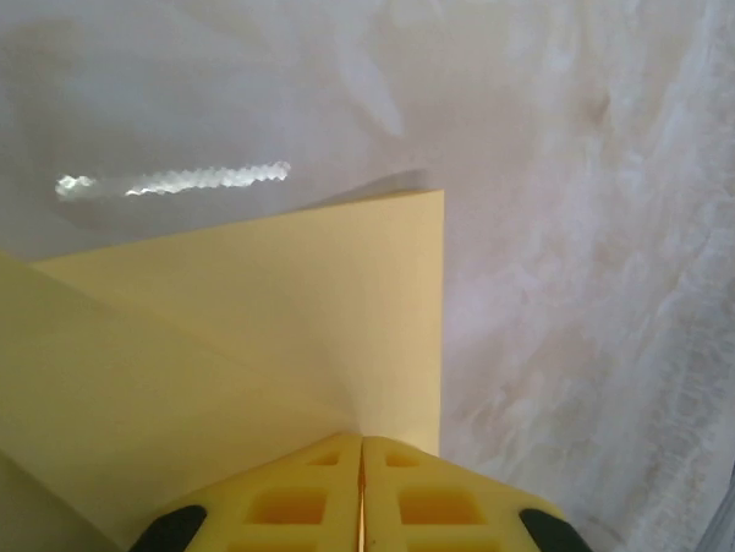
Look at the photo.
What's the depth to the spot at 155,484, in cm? The camera is 6.7 cm from the spot at 155,484.
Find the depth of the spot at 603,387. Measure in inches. I'd say 7.1 in.
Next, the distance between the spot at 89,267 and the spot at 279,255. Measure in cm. 2.6 cm or so.
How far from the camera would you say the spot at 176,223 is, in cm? Somewhere near 6.2 cm.
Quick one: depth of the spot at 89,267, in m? About 0.056 m.
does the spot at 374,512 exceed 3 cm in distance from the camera Yep
